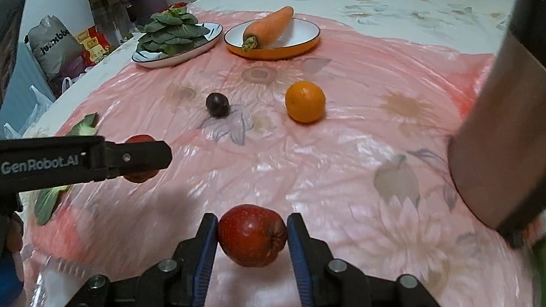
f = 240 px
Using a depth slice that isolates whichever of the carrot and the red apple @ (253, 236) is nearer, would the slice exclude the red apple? no
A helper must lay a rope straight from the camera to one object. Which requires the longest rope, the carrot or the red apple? the carrot
